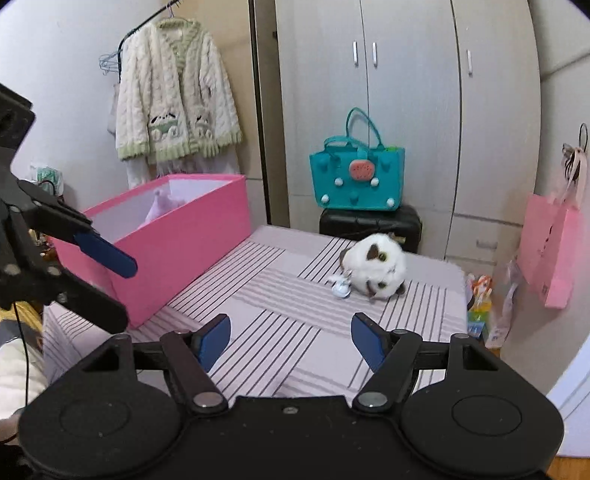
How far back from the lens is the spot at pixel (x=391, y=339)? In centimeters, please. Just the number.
9.5

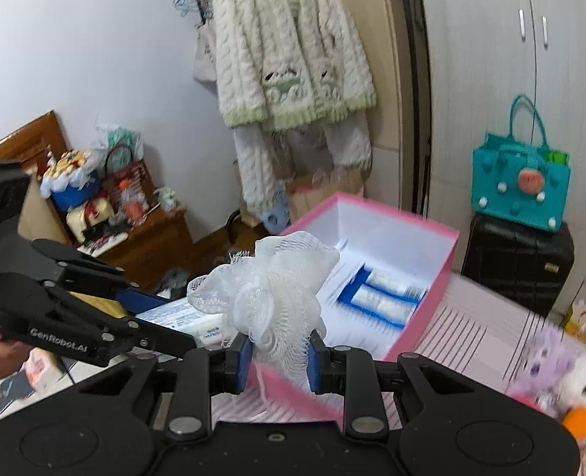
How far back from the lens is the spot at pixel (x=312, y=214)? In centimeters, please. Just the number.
45.1

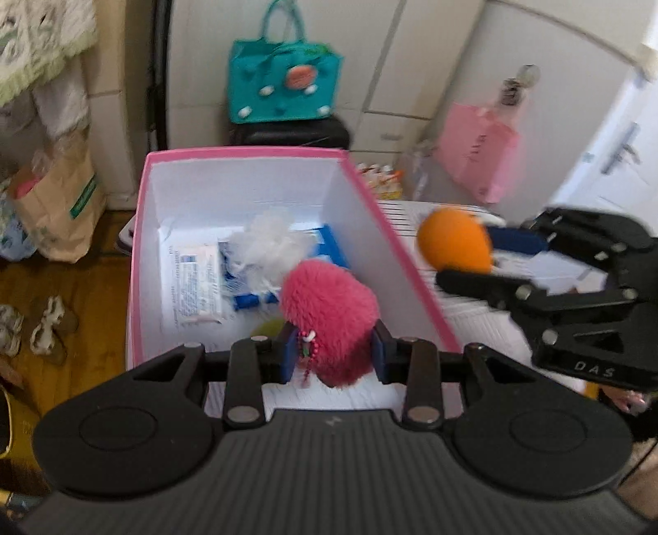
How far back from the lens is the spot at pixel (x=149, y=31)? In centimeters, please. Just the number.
72.6

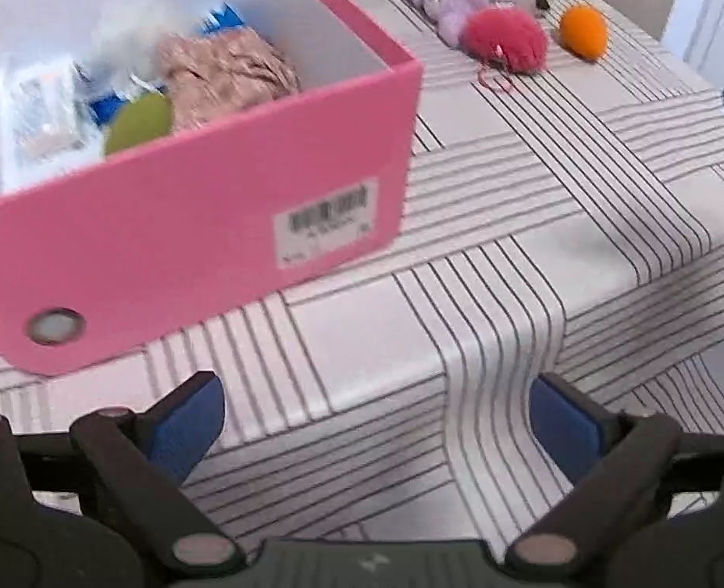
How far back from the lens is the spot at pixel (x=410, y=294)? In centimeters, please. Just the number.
28.6

